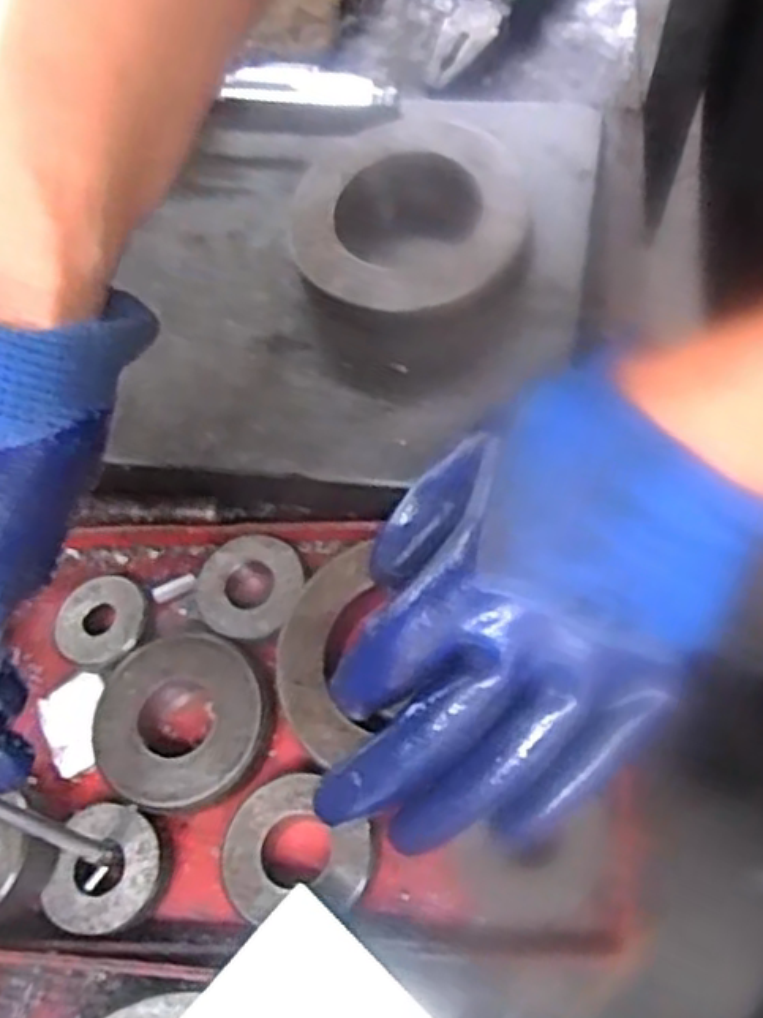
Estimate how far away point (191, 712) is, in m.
0.333
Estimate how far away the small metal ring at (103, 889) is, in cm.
32.2
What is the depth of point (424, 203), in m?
0.389
